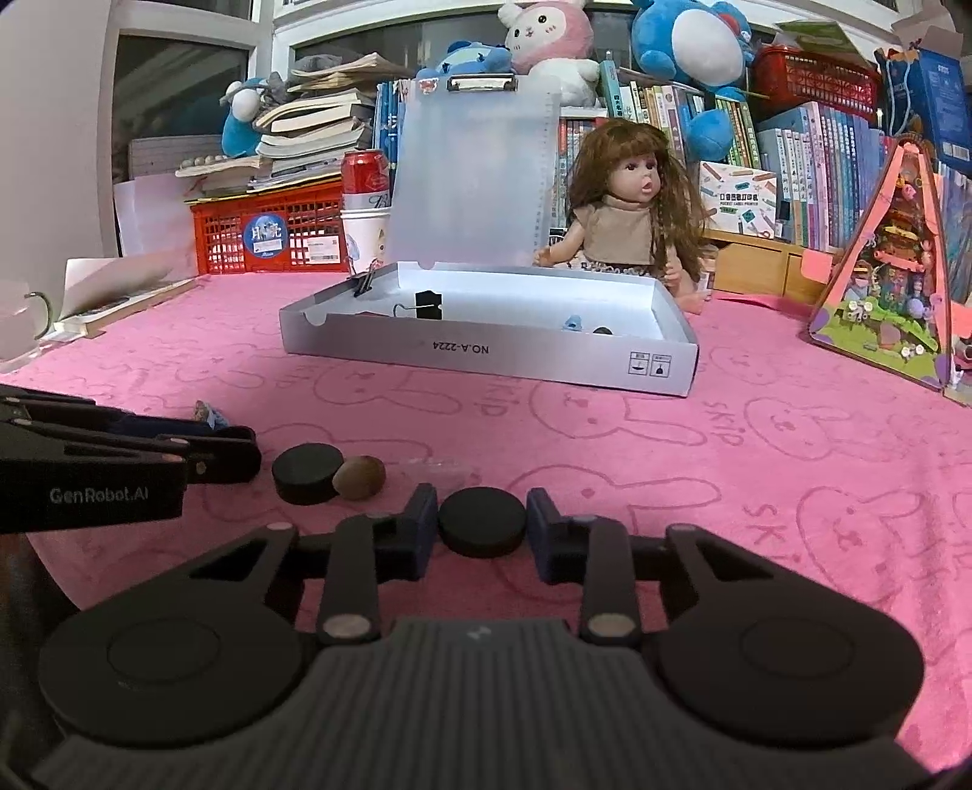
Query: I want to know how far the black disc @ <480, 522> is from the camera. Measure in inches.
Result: 6.3
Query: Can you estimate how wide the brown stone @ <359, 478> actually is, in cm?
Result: 2.2
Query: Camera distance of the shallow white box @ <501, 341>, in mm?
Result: 280
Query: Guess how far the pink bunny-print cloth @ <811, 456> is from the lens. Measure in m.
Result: 0.202
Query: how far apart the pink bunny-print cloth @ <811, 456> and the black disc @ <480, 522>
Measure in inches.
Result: 7.5
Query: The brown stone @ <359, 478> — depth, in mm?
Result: 176
